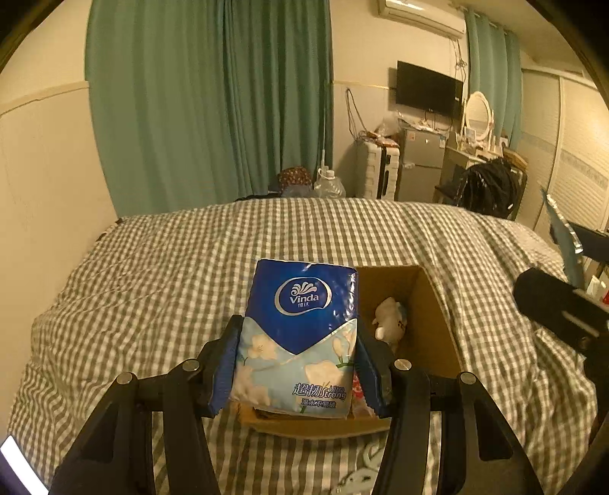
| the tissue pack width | 4.9 centimetres |
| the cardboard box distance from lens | 24.6 centimetres |
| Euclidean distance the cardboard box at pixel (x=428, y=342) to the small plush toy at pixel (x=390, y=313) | 7.2 centimetres |
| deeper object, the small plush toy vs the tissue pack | the small plush toy |
